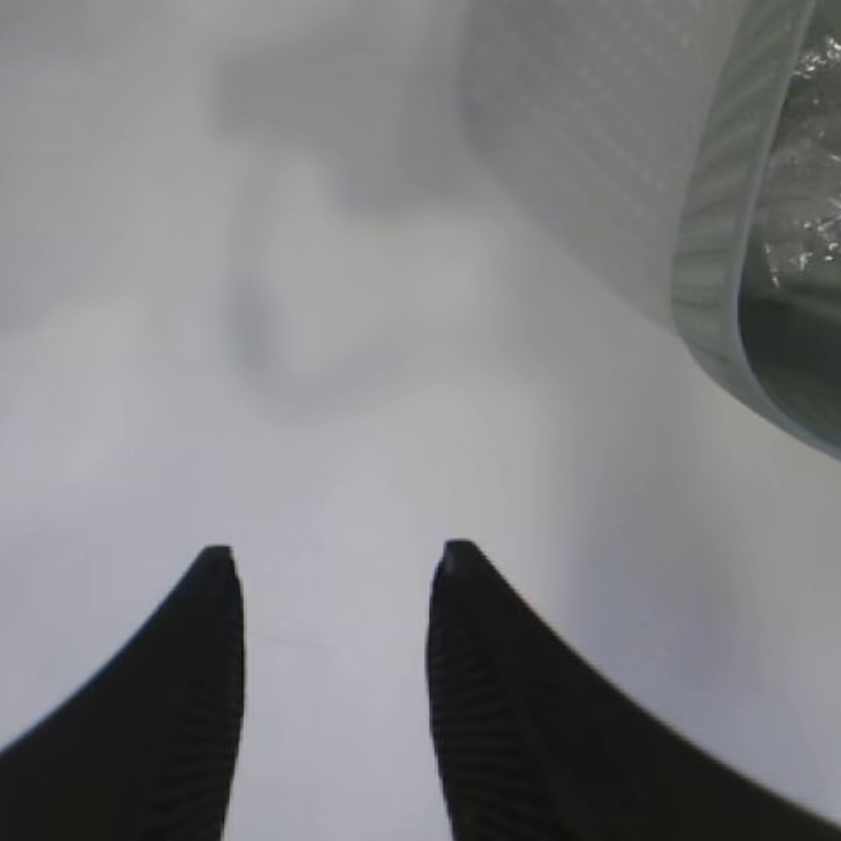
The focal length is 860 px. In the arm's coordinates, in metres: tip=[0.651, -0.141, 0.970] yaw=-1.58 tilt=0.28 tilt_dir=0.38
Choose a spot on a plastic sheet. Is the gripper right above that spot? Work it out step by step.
Plastic sheet: pixel (826, 195)
Spot straight below the gripper: (374, 375)
Offset right in the picture ≈ 0.127 m
Offset up in the picture ≈ 0.058 m
Picture right, in the arm's axes = (cos(yaw), sin(yaw)) = (cos(-1.58), sin(-1.58)) = (-0.009, -1.000)
Picture up, in the arm's axes = (-sin(yaw), cos(yaw)) = (1.000, -0.009)
Move = offset right · picture right + offset up · picture up = 0.127 · (-0.009, -1.000) + 0.058 · (1.000, -0.009) = (0.057, -0.128) m
New position = tip + move = (0.651, -0.141) + (0.057, -0.128) = (0.708, -0.269) m
Distance to move = √(0.057² + (-0.128)²) = 0.140 m
Lined up (within 0.02 m)? 0.140 ≥ 0.02, so no
